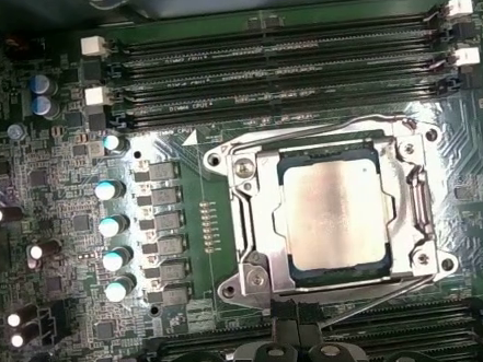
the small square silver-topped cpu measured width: 0.041 m
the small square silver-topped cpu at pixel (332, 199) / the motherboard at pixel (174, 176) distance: 0.067 m
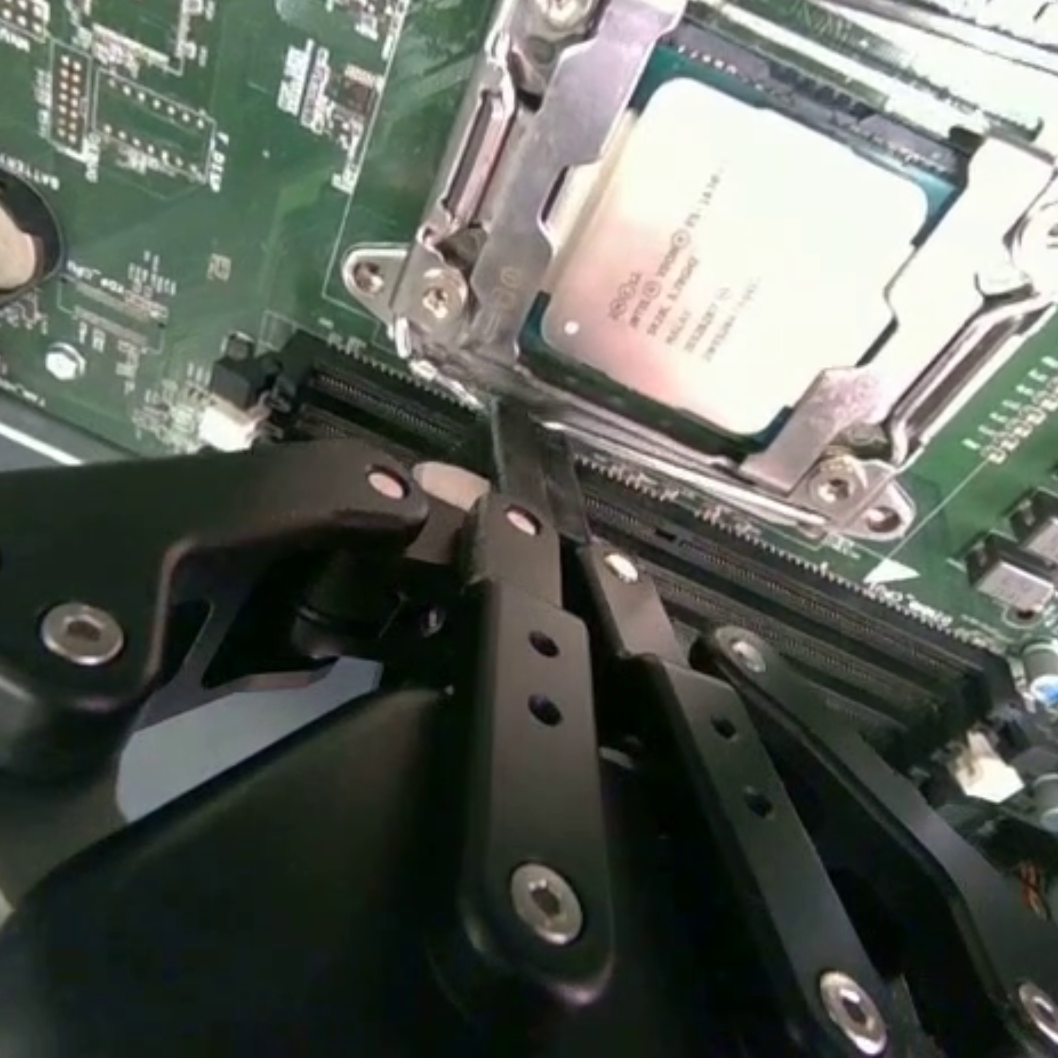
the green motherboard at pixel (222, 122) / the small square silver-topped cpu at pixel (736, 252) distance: 0.081 m
